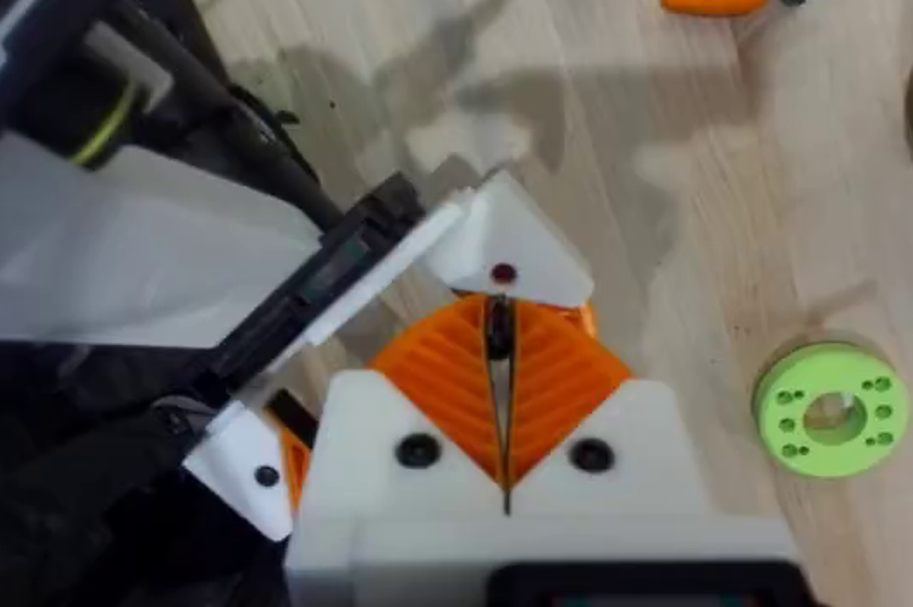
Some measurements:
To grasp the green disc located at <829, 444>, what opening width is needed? Close to 9.1 cm.
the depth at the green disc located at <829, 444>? It's about 40.1 cm away.
